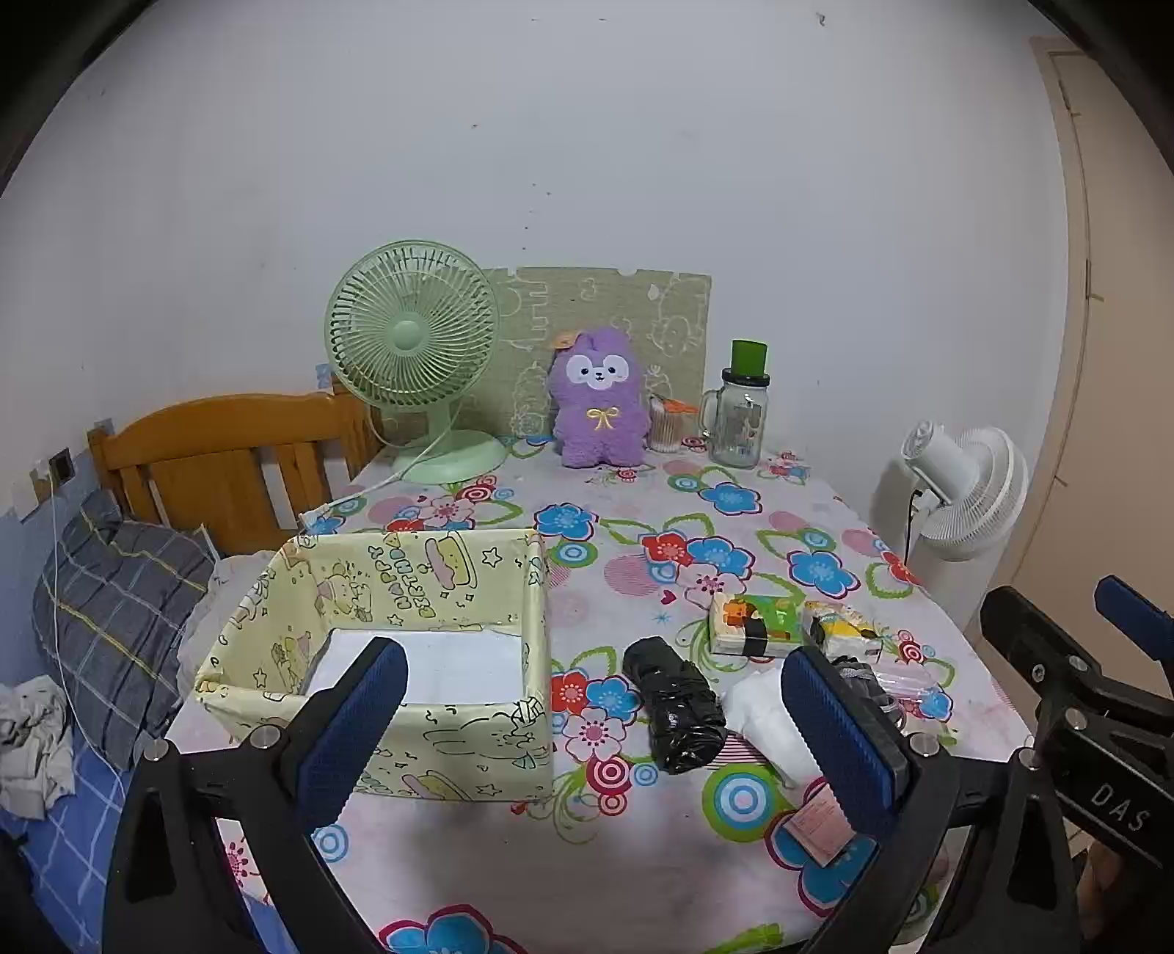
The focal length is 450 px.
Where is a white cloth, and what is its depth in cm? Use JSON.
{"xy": [756, 713], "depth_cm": 25.6}
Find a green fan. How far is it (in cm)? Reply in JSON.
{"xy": [413, 312], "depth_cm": 45.1}
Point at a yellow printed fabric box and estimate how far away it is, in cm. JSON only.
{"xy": [470, 581], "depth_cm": 31.6}
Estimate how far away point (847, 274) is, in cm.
64.2
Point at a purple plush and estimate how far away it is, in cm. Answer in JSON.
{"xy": [601, 425], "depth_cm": 62.3}
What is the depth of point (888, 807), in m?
0.052
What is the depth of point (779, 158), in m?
0.539
